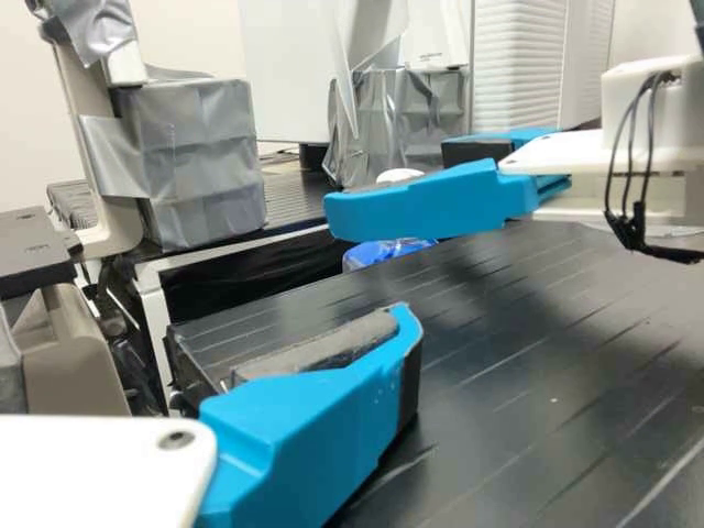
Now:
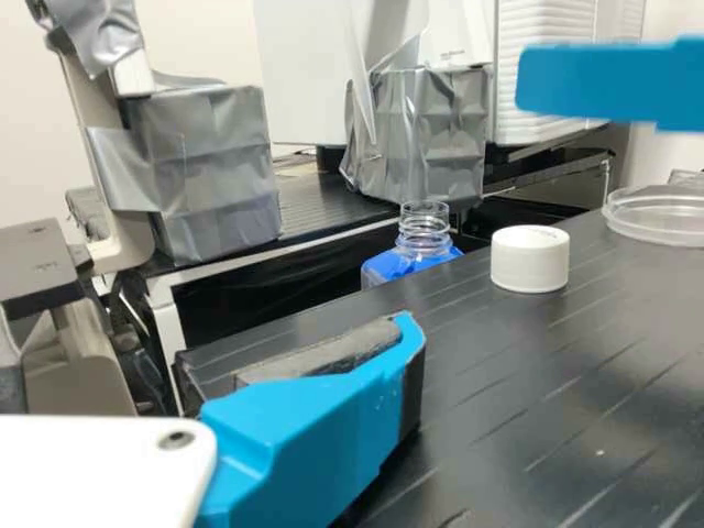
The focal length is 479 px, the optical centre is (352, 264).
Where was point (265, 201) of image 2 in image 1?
[251, 191]
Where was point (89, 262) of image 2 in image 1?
[79, 246]
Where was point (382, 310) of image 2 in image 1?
[363, 289]
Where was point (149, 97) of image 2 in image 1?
[140, 87]
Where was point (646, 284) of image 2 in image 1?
[605, 267]
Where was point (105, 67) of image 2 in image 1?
[98, 57]
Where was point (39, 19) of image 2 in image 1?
[34, 9]
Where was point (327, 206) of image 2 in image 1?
[310, 200]
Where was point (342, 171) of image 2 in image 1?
[325, 166]
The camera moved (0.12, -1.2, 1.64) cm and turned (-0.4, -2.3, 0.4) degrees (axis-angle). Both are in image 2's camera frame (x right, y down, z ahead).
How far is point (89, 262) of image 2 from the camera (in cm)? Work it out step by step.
In image 1: (79, 246)
Lens distortion: small
Without the rotation = (79, 246) rotated by (0.4, 2.3, -0.4) degrees = (104, 245)
Parallax in y = 245 − 262 = -17 px
Pixels from centre = 245 − 264 = -19 px
Depth = (focal length × move down − pixels from centre × move ahead) / parallax = (479 × (-1.2) − (-19) × 1.64) / (-17) = (-574.8 − (-31.16)) / (-17) = -543.64 / (-17) = 32.0 cm
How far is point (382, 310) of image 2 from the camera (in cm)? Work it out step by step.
In image 1: (363, 289)
Lens distortion: small
Without the rotation = (363, 289) rotated by (0.4, 2.3, -0.4) degrees = (382, 286)
Parallax in y = 286 − 310 = -24 px
Pixels from centre = 286 − 264 = 22 px
Depth = (focal length × move down − pixels from centre × move ahead) / parallax = (479 × (-1.2) − 22 × 1.64) / (-24) = (-574.8 − 36.08) / (-24) = -610.88 / (-24) = 25.5 cm
